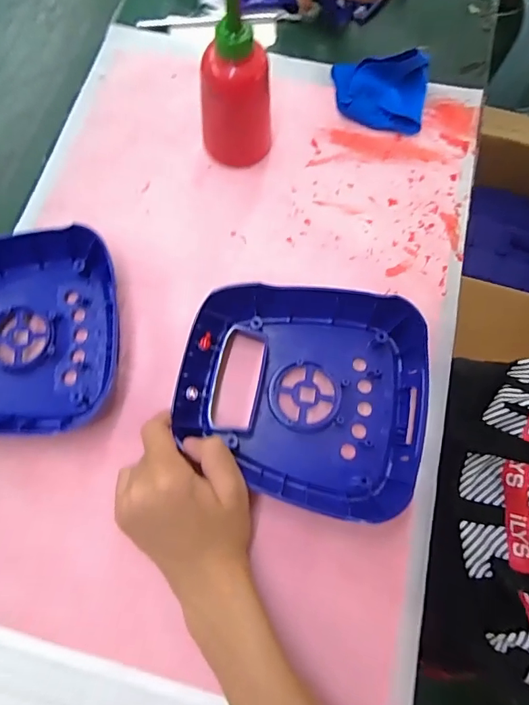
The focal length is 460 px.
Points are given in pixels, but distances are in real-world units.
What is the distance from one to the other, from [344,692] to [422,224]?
376 millimetres

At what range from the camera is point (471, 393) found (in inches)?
17.98

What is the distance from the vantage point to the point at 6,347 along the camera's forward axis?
14.22 inches

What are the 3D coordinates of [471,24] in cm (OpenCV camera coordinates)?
(23.0, -36.9, 52.4)

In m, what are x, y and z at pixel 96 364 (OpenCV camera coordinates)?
(-0.136, 0.010, 0.361)

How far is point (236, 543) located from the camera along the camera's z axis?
11.42 inches

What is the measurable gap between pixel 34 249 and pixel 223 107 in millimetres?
202

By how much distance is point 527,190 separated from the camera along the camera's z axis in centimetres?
113.8

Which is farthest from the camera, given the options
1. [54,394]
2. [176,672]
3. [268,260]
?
[268,260]

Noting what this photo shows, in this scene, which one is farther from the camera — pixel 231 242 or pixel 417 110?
pixel 417 110

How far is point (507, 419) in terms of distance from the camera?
441mm

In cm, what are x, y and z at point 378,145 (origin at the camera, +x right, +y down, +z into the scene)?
(11.1, -20.6, 45.9)

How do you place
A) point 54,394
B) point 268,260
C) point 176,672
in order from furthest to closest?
point 268,260 → point 54,394 → point 176,672

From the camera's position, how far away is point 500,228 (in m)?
1.12

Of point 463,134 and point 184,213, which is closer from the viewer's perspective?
point 184,213

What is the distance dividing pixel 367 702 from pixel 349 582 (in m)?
0.07

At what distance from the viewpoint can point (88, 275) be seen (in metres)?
0.39

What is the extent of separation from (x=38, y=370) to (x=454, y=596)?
1.320 ft

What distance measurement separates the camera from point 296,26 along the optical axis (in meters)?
0.51

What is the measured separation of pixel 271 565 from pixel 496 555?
8.53 inches

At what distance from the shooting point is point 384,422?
363 millimetres

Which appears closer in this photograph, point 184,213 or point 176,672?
point 176,672

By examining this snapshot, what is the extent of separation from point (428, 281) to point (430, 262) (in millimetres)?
21
